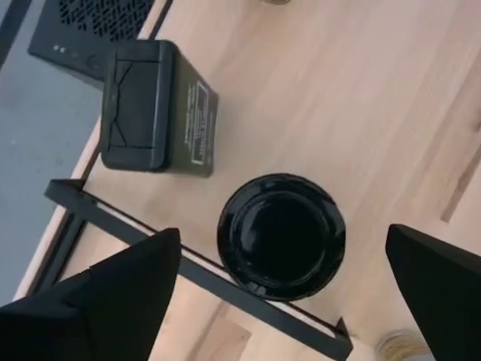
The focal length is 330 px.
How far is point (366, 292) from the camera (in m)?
0.35
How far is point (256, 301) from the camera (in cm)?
17.9
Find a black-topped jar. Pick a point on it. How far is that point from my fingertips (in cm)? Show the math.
Where the fingertips would meet: pixel (290, 240), depth ≈ 11.0 cm
Black-topped jar: pixel (281, 227), depth ≈ 10.9 cm
Forward = object depth - fingertip depth = 10.9 - 11.0 = -0.1 cm
Right of the fingertips ≈ -0.3 cm
Down from the fingertips ≈ -0.5 cm
Distance = sqrt(forward^2 + right^2 + down^2) = sqrt((-0.1)^2 + (-0.3)^2 + (-0.5)^2) = 0.6 cm
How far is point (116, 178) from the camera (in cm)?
22.4
